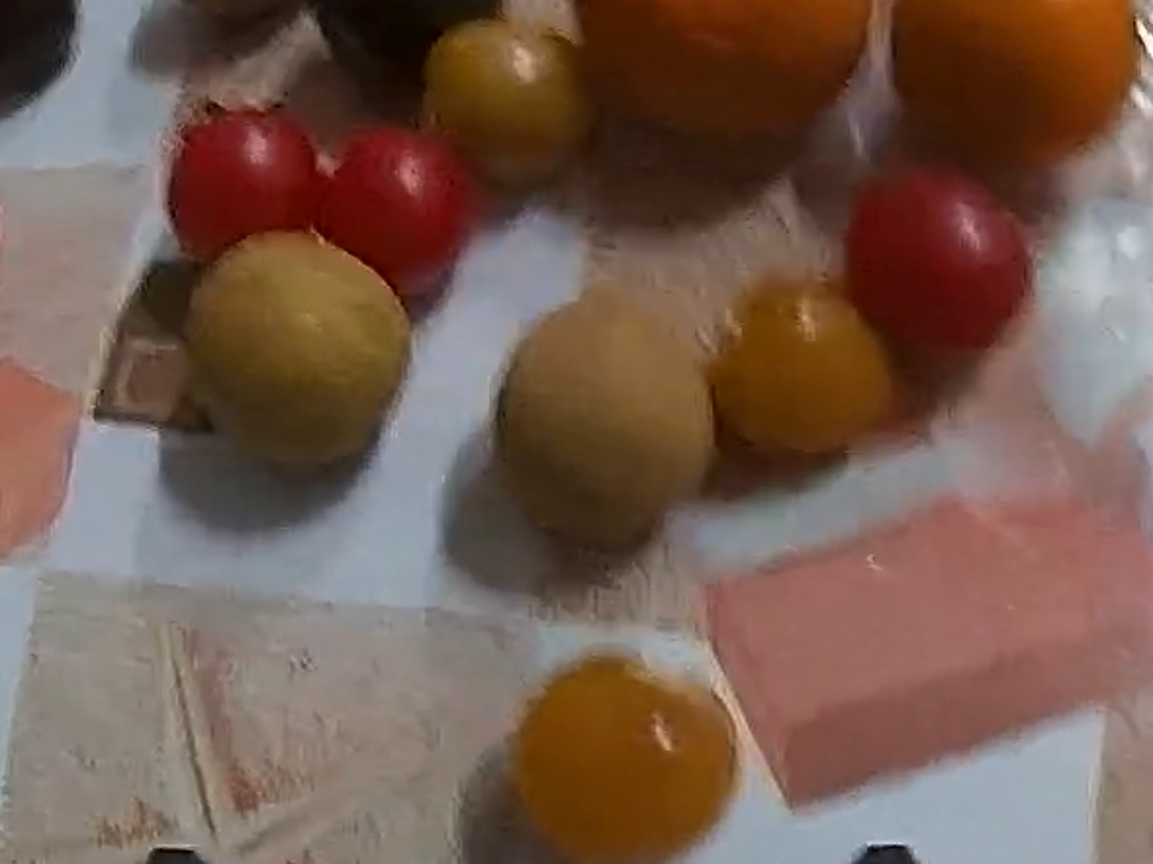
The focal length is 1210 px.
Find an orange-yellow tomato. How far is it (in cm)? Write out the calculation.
Position in the image: (625, 761)
Opposite edges: (516, 727), (723, 815)
Size in the image = sqrt((723 - 516)^2 + (815 - 727)^2) = 225 px
True size: about 2.2 cm
Depth = focal length * true size / size in the image = 1210 * 2.2 / 225 = 11.8 cm
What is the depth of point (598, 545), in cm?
14.0
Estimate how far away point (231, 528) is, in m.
0.15
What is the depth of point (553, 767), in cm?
11.7
